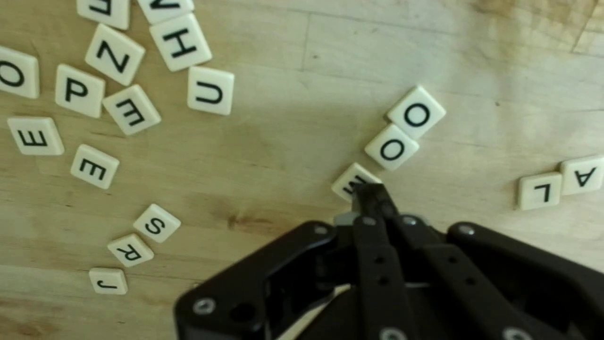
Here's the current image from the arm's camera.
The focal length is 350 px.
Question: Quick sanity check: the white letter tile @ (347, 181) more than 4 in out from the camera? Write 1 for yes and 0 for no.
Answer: 1

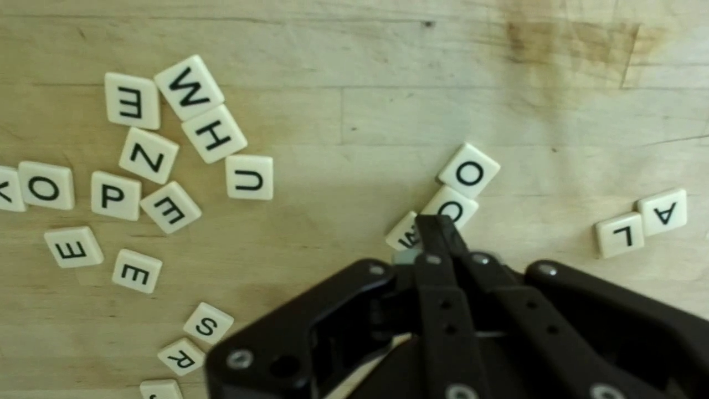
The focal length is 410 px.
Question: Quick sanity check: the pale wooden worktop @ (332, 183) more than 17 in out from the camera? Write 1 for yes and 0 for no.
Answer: 0

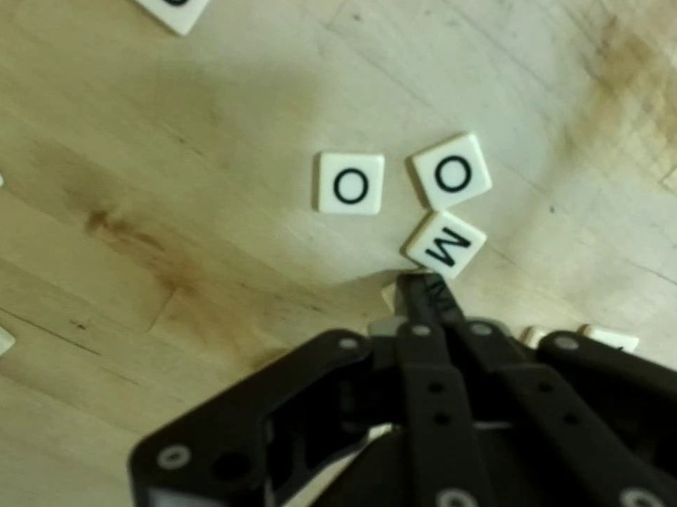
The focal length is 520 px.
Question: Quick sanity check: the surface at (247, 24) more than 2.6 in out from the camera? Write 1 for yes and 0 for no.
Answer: 1

